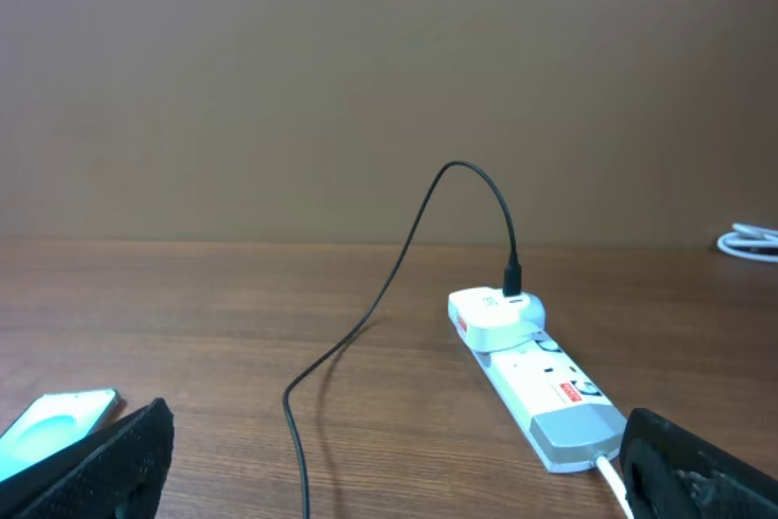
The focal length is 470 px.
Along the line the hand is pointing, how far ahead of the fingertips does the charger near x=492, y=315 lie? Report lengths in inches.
9.8 in.
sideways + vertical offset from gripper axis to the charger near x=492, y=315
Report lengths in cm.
Right 7.3 cm / down 12.4 cm.
